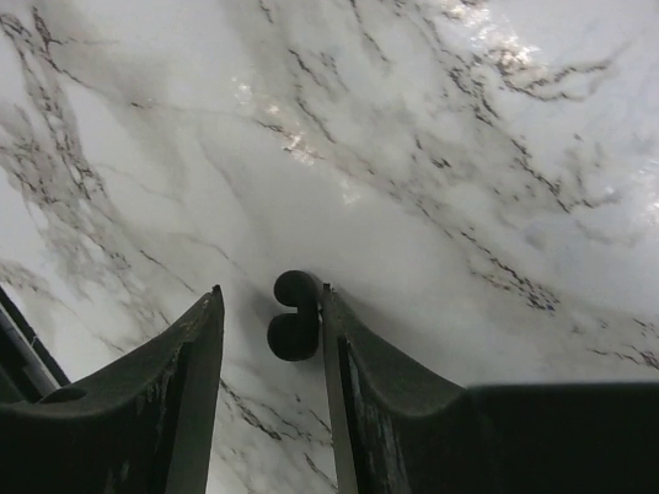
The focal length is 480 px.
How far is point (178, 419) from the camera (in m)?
0.090
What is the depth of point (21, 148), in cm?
19.1
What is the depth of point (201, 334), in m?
0.111
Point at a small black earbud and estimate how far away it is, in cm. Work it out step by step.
Location: (293, 333)
Edges: (293, 270), (293, 360)
Size in the image = 360 - 270 = 90 px
Physical size ≈ 2.9 cm
Depth = focal length · physical size / size in the image = 480 · 2.9 / 90 = 15.5 cm
